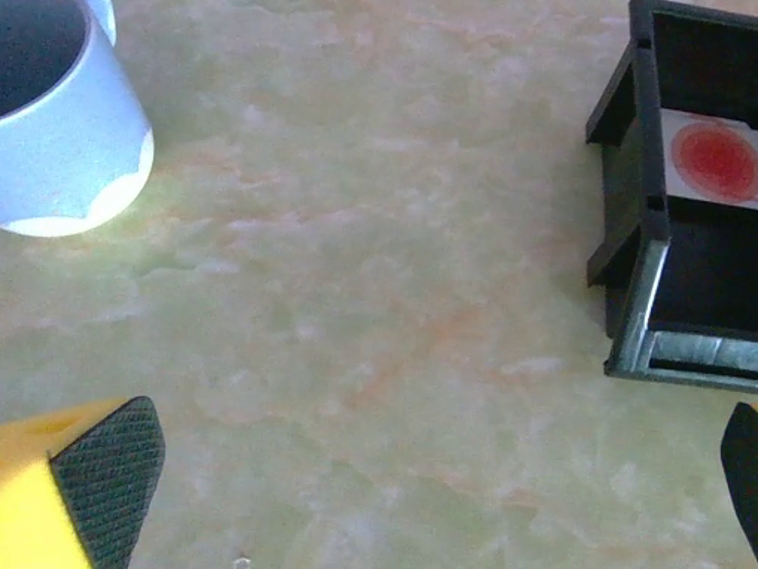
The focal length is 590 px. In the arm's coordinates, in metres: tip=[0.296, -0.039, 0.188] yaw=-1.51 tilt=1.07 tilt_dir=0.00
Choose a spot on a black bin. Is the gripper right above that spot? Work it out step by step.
Black bin: at (644, 303)
Spot straight below the gripper: (398, 501)
Error right in the image ~ 0.092 m
Error up in the image ~ 0.069 m
Image right, in the arm's axes = (cos(yaw), sin(yaw)) = (cos(-1.51), sin(-1.51)) = (0.061, -0.998)
Image up, in the arm's axes = (-sin(yaw), cos(yaw)) = (0.998, 0.061)
Move = error right * image right + error up * image up = 0.092 * (0.061, -0.998) + 0.069 * (0.998, 0.061) = (0.074, -0.088) m
Goal = tip + move = (0.296, -0.039) + (0.074, -0.088) = (0.370, -0.127) m
Length of the move = sqrt(0.074**2 + (-0.088)**2) = 0.115 m
Lined up (within 0.02 m)? 0.115 >= 0.02, so no
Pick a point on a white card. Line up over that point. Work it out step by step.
White card: at (723, 160)
Spot straight below the gripper: (398, 501)
Error right in the image ~ 0.173 m
Error up in the image ~ 0.175 m
Image right, in the arm's axes = (cos(yaw), sin(yaw)) = (cos(-1.51), sin(-1.51)) = (0.061, -0.998)
Image up, in the arm's axes = (-sin(yaw), cos(yaw)) = (0.998, 0.061)
Move = error right * image right + error up * image up = 0.173 * (0.061, -0.998) + 0.175 * (0.998, 0.061) = (0.185, -0.162) m
Goal = tip + move = (0.296, -0.039) + (0.185, -0.162) = (0.481, -0.201) m
Length of the move = sqrt(0.185**2 + (-0.162)**2) = 0.246 m
Already lined up (within 0.02 m)? 0.246 >= 0.02, so no
